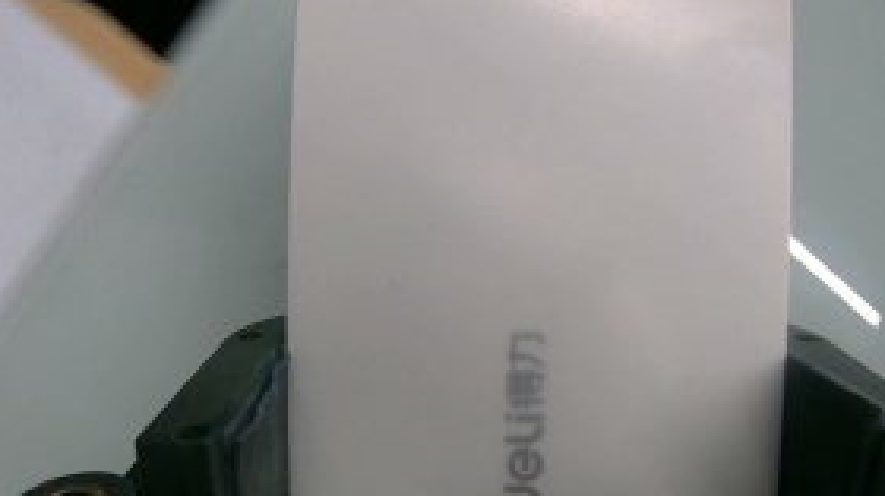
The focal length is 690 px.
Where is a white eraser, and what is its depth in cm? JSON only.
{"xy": [542, 194], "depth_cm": 8.6}
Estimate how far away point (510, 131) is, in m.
0.086
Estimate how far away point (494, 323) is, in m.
0.087
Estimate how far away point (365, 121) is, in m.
0.087
